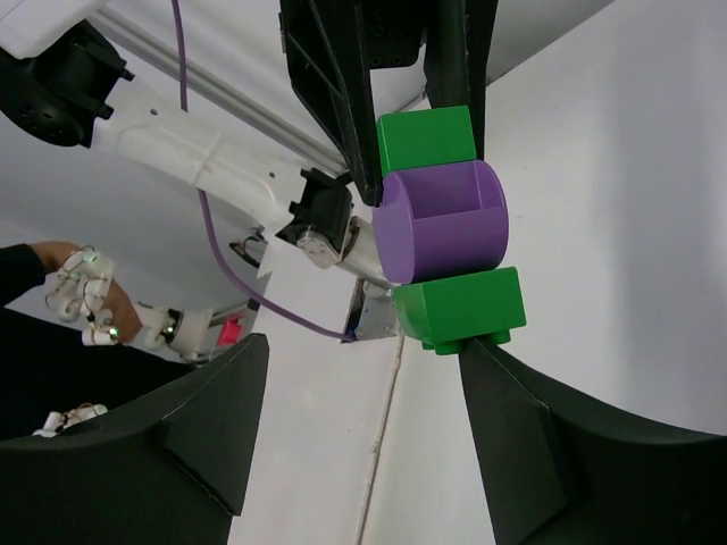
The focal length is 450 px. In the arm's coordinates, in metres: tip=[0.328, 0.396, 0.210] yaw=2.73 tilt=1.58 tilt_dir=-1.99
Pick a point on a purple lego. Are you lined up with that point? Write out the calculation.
Purple lego: pixel (440, 218)
Where the gripper would land if lowered straight down: (660, 475)
Gap right in the image ≈ 0.043 m (as if seen from straight overhead; perspective puts the point's pixel left of the landing spot)
Gap up in the image ≈ 0.021 m
Image right, in the arm's axes = (cos(yaw), sin(yaw)) = (cos(2.73), sin(2.73)) = (-0.916, 0.400)
Image up, in the arm's axes = (-sin(yaw), cos(yaw)) = (-0.400, -0.916)
Move = gap right × image right + gap up × image up = 0.043 × (-0.916, 0.400) + 0.021 × (-0.400, -0.916) = (-0.048, -0.002) m
New position = tip + move = (0.328, 0.396) + (-0.048, -0.002) = (0.280, 0.394) m
Length of the move = √((-0.048)² + (-0.002)²) = 0.048 m
Lined up (within 0.02 m)? 0.048 ≥ 0.02, so no
